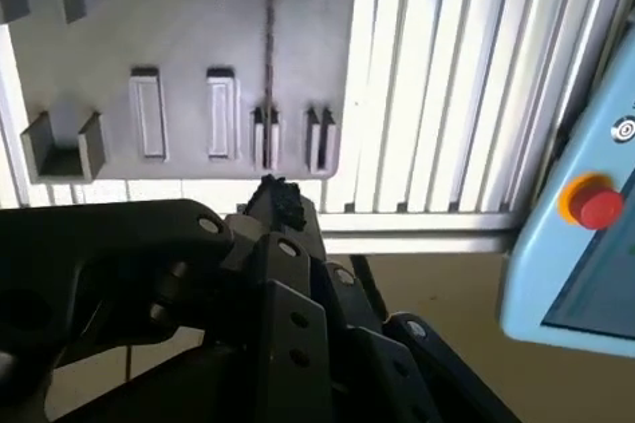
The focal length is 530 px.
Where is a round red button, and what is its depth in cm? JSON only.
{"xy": [596, 205], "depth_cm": 33.5}
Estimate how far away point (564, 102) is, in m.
0.358
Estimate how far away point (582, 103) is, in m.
0.360
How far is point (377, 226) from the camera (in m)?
0.409
